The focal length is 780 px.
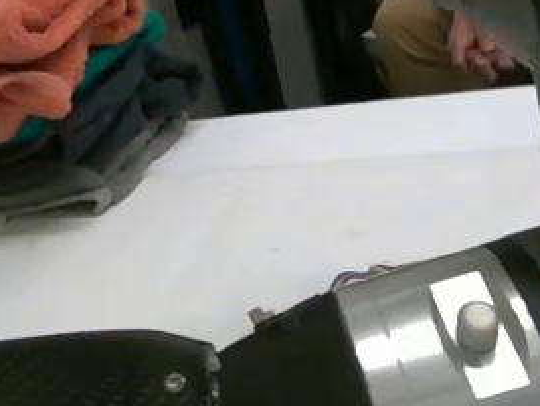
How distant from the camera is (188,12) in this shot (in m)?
1.91

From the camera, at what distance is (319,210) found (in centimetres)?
55.9

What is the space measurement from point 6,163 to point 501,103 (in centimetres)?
41.3

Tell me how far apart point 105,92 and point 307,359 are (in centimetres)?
44.8

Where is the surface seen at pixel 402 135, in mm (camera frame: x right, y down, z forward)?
(108, -56, 647)

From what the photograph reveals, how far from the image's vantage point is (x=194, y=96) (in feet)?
2.40

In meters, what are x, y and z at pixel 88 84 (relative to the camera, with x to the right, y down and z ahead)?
(-0.149, -0.097, 0.621)

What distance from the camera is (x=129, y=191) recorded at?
65.4cm

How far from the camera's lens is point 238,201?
0.60 m

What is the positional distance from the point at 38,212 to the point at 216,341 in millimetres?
274

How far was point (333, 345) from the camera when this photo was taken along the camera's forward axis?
0.20 metres

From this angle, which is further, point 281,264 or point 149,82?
point 149,82

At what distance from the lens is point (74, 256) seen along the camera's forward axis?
57.3 cm

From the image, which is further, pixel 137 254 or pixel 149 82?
pixel 149 82

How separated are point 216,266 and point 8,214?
0.23 m

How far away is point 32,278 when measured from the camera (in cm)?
55.7

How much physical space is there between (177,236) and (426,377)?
39.1cm

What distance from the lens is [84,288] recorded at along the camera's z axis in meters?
0.53

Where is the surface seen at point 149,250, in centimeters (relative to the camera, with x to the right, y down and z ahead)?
(-8.7, 3.3, 55.9)

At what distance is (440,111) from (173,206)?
0.798ft
